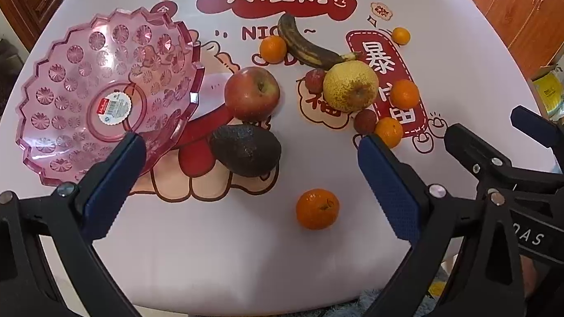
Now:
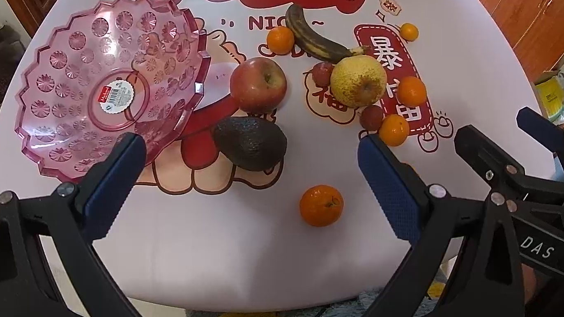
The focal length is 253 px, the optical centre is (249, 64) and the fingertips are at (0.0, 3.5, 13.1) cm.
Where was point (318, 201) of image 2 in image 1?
[313, 204]
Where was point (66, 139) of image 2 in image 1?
[66, 150]
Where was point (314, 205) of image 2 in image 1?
[310, 209]
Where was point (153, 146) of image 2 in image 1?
[150, 155]
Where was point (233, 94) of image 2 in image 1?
[227, 103]
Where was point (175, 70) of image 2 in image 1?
[171, 81]
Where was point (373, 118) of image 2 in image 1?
[366, 122]
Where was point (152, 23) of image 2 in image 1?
[147, 36]
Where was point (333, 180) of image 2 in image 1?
[329, 183]
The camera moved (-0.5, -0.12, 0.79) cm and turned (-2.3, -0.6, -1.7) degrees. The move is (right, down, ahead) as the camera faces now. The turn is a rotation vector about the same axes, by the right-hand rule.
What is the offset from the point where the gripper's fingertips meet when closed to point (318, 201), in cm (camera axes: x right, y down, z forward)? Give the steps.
Same point in image 1: (313, 204)
Lens distortion: too large to triangulate
Estimated depth ≈ 21.1 cm
Right of the camera ≈ 6.6 cm
Down from the camera ≈ 13.1 cm
From the fingertips = (right, down, depth) - fingertips = (6.6, 13.1, 21.1) - (0.0, 3.5, 13.1) = (6.6, 9.6, 8.0) cm
Would closing now pinch that exact spot? no
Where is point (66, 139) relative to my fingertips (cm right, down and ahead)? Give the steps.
Same point in image 1: (66, 150)
Lens distortion: too large to triangulate
Estimated depth ≈ 24.4 cm
Right of the camera ≈ -22.8 cm
Down from the camera ≈ 9.3 cm
From the fingertips = (right, down, depth) - fingertips = (-22.8, 9.3, 24.4) - (0.0, 3.5, 13.1) = (-22.8, 5.8, 11.3) cm
Would closing now pinch that exact spot? no
